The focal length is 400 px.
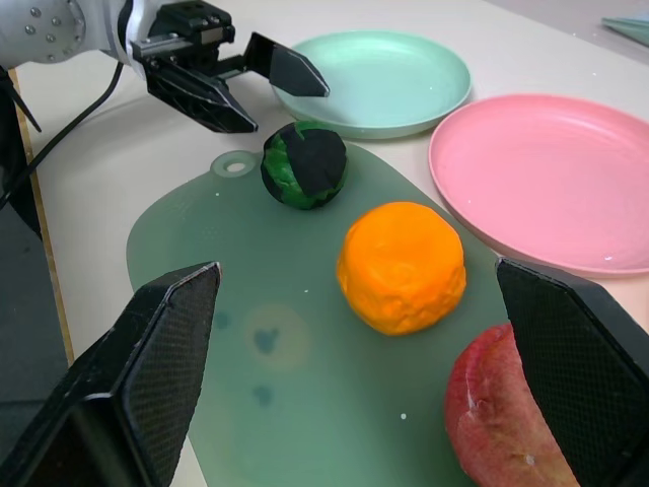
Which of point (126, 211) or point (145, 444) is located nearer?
point (145, 444)

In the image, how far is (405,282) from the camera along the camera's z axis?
0.194 m

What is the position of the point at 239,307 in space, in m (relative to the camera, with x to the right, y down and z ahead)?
(-0.049, 0.041, 0.248)

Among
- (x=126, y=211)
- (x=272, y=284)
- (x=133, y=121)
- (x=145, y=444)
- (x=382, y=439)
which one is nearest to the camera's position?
(x=145, y=444)

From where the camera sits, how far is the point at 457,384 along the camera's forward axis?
6.61 inches

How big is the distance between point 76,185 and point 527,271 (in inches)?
13.87

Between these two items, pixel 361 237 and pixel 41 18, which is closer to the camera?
pixel 361 237

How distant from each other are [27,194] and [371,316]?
30.8 centimetres

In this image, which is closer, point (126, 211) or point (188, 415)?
point (188, 415)

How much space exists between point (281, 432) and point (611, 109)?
0.360 meters

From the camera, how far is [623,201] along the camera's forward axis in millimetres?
290

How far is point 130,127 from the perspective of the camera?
379 millimetres

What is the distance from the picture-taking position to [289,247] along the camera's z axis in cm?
27.6

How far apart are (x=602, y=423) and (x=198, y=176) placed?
0.316 m

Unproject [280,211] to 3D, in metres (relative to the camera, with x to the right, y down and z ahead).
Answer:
(-0.029, -0.023, 0.298)

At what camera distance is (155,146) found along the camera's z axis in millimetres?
359

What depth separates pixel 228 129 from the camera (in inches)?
10.29

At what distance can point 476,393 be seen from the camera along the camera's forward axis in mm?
157

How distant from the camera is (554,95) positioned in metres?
0.357

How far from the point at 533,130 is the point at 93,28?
0.356 m

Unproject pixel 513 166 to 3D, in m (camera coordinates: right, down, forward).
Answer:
(0.156, -0.060, 0.321)

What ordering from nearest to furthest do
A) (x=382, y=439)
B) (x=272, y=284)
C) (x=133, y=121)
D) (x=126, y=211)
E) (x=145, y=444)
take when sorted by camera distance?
1. (x=145, y=444)
2. (x=382, y=439)
3. (x=272, y=284)
4. (x=126, y=211)
5. (x=133, y=121)

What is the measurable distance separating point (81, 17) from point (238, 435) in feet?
0.932
